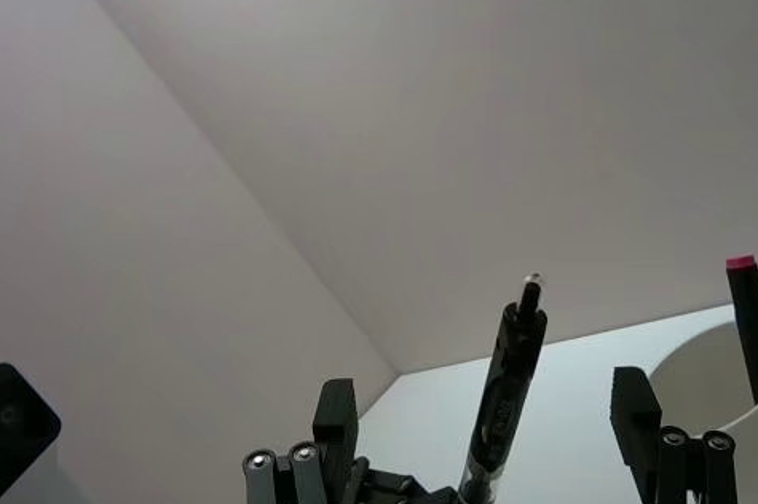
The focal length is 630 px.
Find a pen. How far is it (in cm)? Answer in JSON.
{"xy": [503, 375], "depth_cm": 16.7}
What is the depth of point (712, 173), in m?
0.523
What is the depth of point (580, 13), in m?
0.510
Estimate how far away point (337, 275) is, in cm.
98.8
